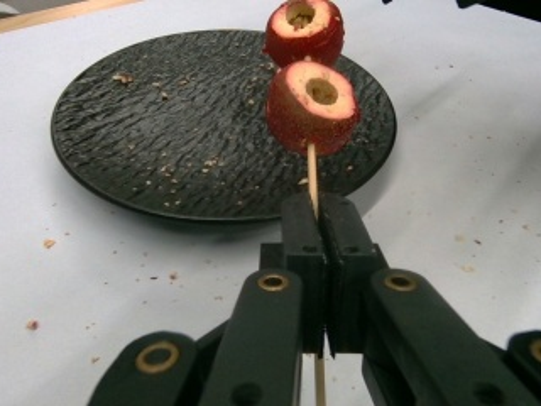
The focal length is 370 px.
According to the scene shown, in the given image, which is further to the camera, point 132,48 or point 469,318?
point 132,48

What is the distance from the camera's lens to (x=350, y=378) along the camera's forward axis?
142 millimetres

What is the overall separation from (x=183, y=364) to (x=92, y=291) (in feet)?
0.418

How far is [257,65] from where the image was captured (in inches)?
11.28

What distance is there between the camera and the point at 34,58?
303 mm

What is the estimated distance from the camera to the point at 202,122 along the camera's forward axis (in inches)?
9.36

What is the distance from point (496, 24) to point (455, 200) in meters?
0.308

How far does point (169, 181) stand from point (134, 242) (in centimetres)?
3.5

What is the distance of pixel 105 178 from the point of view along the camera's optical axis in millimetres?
183

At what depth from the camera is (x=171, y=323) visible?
154 mm

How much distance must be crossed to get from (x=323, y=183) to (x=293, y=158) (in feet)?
0.107

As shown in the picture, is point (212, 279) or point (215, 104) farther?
point (215, 104)

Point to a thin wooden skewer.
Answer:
(311,178)

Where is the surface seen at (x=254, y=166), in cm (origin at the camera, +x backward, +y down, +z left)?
(-20.8, -2.1, 0.9)

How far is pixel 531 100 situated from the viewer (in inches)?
11.50

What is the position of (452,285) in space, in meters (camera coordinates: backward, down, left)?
(-0.172, 0.039, -0.086)

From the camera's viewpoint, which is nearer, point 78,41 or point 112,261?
point 112,261

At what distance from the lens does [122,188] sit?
0.178 m
